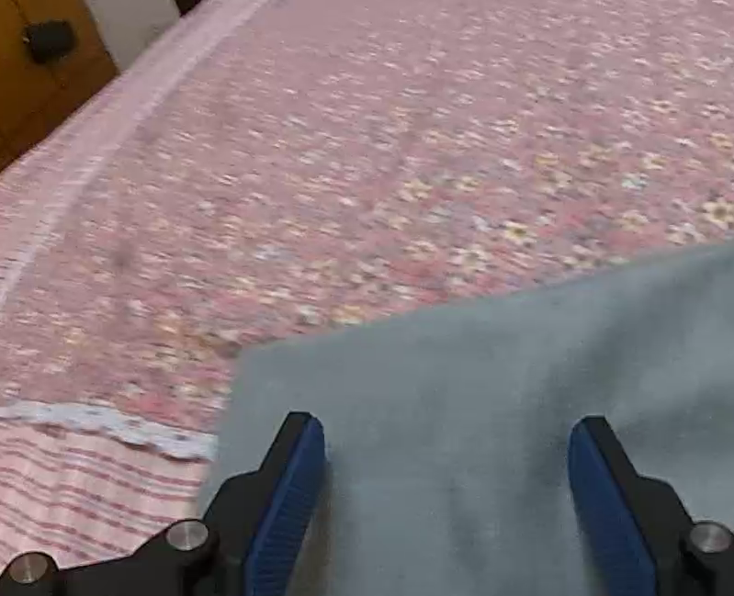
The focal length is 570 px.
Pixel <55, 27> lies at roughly 198.0 cm from the camera.
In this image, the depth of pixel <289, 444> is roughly 11.5 cm.
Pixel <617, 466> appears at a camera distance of 9.6 cm.
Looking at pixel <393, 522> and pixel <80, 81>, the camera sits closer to pixel <393, 522>.
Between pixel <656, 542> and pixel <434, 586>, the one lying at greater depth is pixel <434, 586>.
